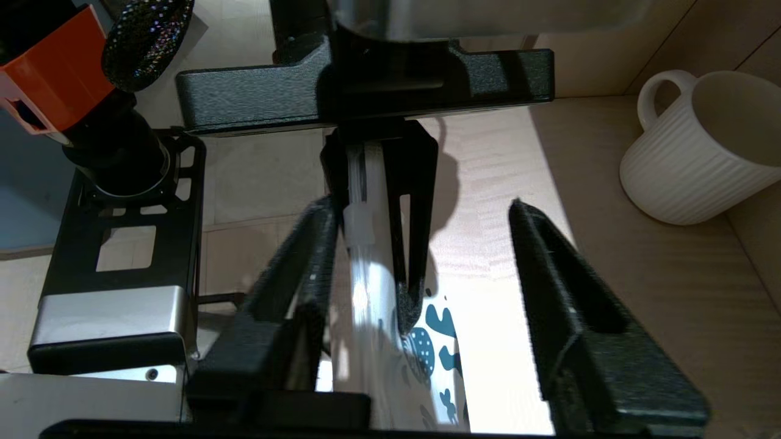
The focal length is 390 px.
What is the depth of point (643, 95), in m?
0.35
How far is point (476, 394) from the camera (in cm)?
27.4
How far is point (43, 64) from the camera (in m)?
0.30
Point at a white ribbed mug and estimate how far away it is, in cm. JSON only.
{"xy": [701, 147], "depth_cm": 27.4}
